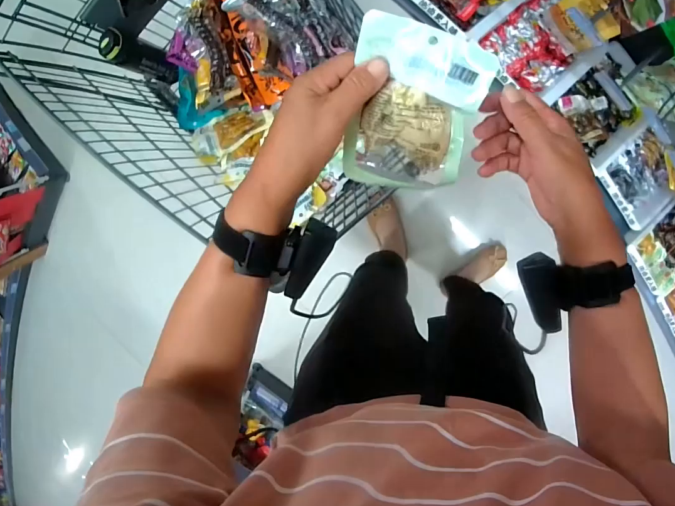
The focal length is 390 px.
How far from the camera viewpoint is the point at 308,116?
0.274 m

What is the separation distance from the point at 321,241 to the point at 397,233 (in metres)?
0.842

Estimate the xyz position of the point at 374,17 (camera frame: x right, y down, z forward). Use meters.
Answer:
(0.022, -0.183, 0.259)

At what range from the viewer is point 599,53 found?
73.9 centimetres

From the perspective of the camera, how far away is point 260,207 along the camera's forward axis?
0.288m

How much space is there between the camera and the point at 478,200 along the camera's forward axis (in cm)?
117.2

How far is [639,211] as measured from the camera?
0.886 metres

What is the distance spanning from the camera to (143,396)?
0.763 feet

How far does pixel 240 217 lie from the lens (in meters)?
0.291

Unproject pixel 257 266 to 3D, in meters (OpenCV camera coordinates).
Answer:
(-0.066, 0.010, 0.312)

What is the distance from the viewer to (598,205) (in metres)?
0.260

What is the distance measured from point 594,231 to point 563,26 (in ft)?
1.956

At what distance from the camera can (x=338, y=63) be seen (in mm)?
280

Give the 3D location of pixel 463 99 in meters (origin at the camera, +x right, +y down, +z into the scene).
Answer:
(0.095, -0.122, 0.274)
